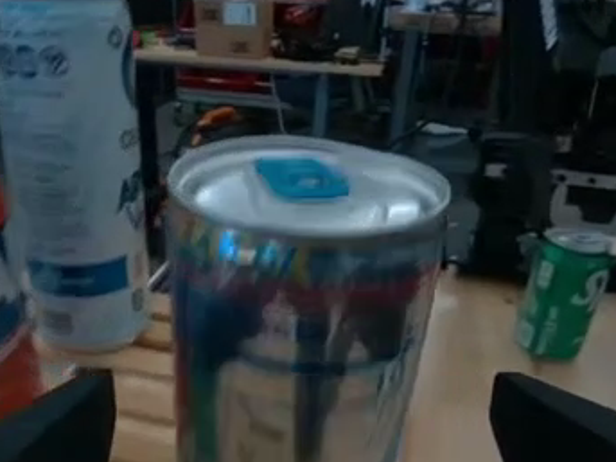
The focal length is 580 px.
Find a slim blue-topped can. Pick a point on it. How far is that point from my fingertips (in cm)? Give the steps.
Where the fingertips would meet: at (319, 403), depth ≈ 11.0 cm
Slim blue-topped can: at (302, 360), depth ≈ 9.9 cm
Ahead = object depth - fingertip depth = 9.9 - 11.0 = -1.1 cm
Right of the fingertips ≈ -0.4 cm
Down from the fingertips ≈ -0.9 cm
Total distance = √(ahead² + right² + down²) = √((-1.1)² + (-0.4)² + (-0.9)²) = 1.5 cm
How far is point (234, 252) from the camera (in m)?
0.093
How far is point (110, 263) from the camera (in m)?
0.257
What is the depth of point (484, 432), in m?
0.490
